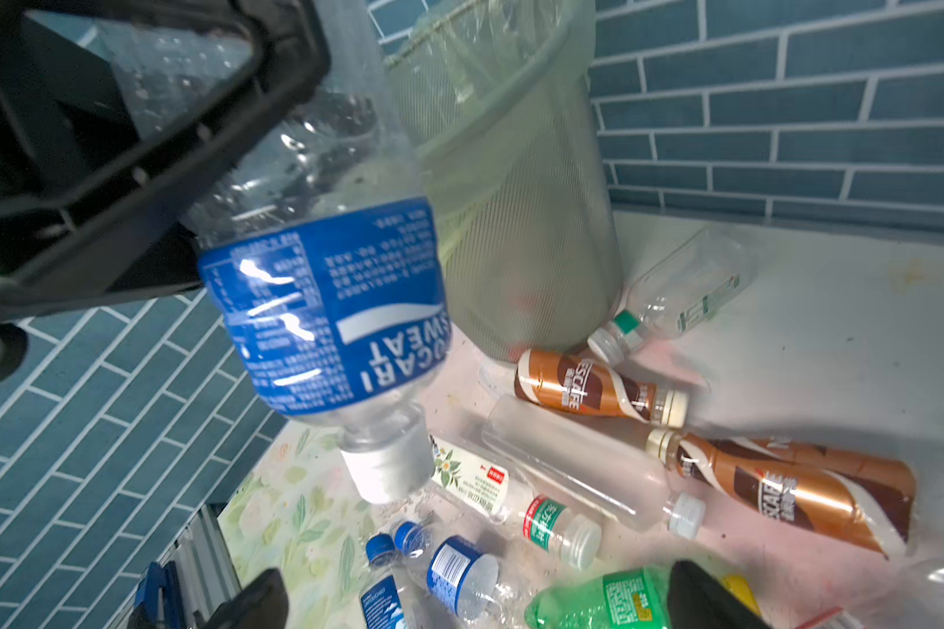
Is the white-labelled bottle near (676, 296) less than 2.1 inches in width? no
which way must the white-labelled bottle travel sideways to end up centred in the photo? left
